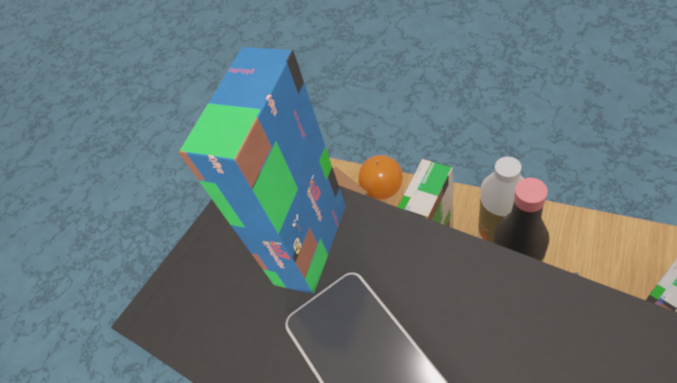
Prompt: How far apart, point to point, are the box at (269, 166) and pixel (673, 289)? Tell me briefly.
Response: The direct distance between the box at (269, 166) and pixel (673, 289) works out to 52.6 cm.

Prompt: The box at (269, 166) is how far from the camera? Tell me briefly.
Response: Looking through the camera, the box at (269, 166) is about 30.6 cm away.

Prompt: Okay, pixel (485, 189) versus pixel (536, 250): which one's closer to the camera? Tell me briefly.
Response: Between pixel (536, 250) and pixel (485, 189), the nearer to the camera turns out to be pixel (536, 250).

